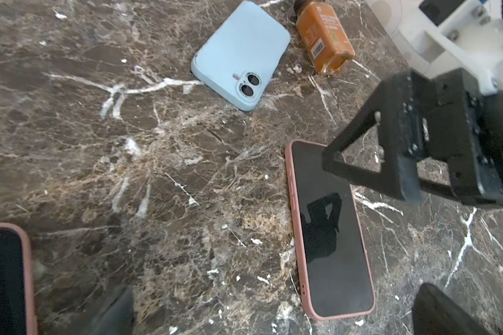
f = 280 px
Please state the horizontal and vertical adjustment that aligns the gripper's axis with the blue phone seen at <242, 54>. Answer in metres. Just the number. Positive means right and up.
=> [-0.027, 0.030]
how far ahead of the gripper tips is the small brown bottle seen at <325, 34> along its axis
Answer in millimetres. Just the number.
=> 313
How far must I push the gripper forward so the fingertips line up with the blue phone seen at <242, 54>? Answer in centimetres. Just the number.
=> 25.1
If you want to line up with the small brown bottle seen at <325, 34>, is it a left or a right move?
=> right
